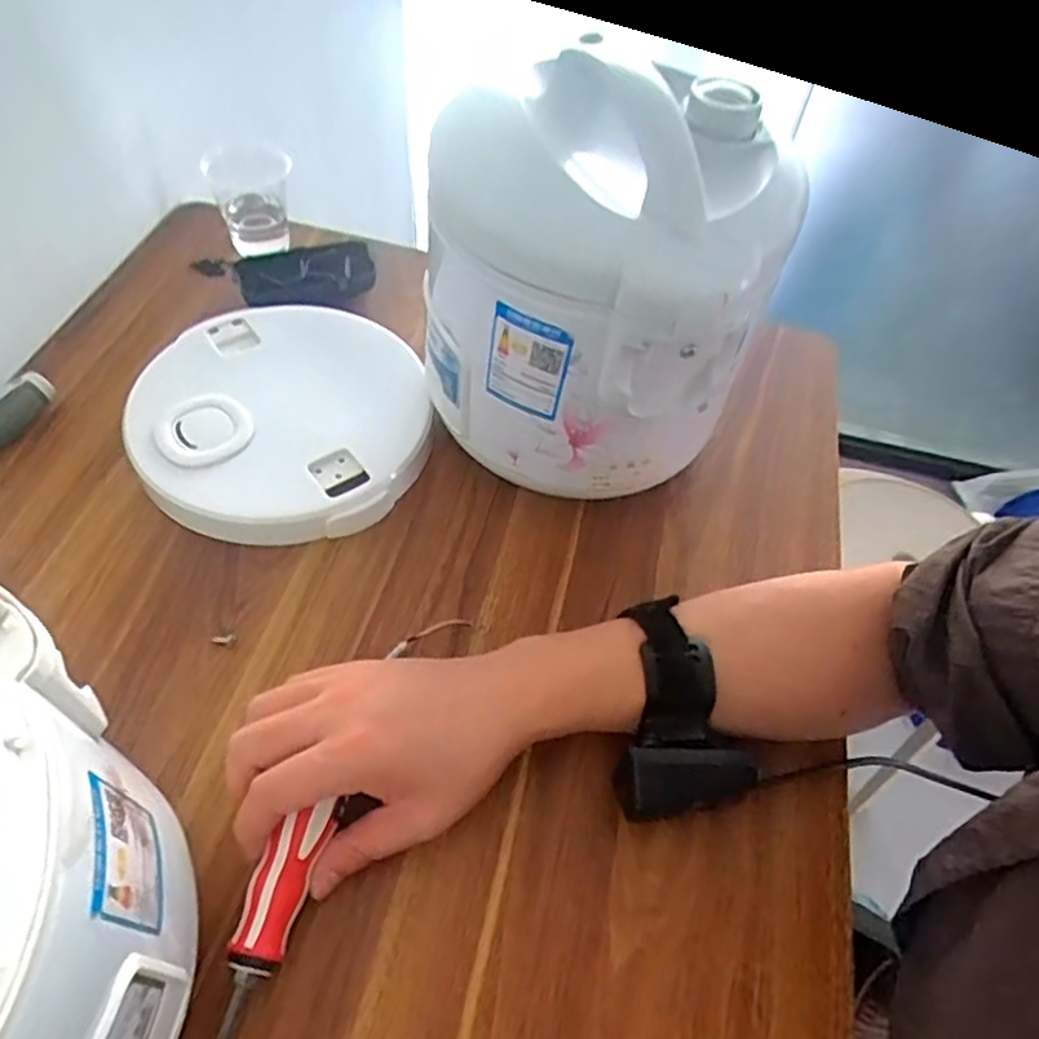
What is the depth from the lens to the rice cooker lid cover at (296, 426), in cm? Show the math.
Opposite edges: (122, 426), (432, 426)
Physical span across the line of sight: about 22.0 cm
Span in pixels = 432 - 122 = 310 px
Focal length: about 740 px
Distance from the camera = focal length * physical span / span in pixels = 740 * 22.0 / 310 = 52.5 cm
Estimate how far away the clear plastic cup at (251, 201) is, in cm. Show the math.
Opposite edges: (245, 146), (245, 257)
Physical span across the line of sight: about 9.9 cm
Span in pixels = 257 - 146 = 111 px
Distance from the camera = focal length * physical span / span in pixels = 740 * 9.9 / 111 = 66.0 cm
